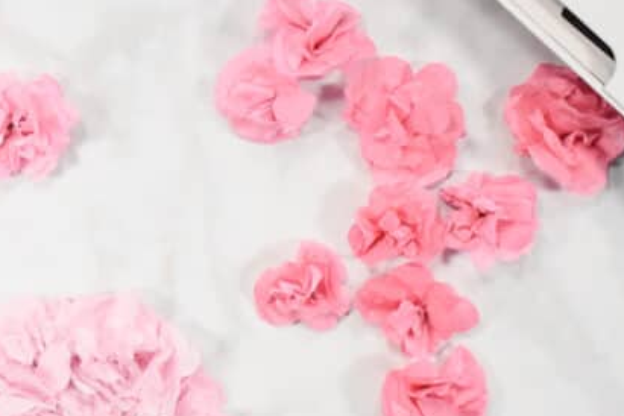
I need to know if the small pink pom flower at pixel <567, 128> is closer than 40 cm to the camera. (Y/N)
Answer:
N.
How far is the surface at <163, 81> from where the picture was taken? [centimetres] Tell me briefly.
Answer:
I'd estimate 93.7 cm.
how about the surface at <520, 213>, is it farther than 37 cm from the camera
(Y/N)
Answer:
Y.
Distance of the surface at <551, 389> from the lens? [centimetres] Tell me briefly.
Answer:
Close to 91.4 cm.
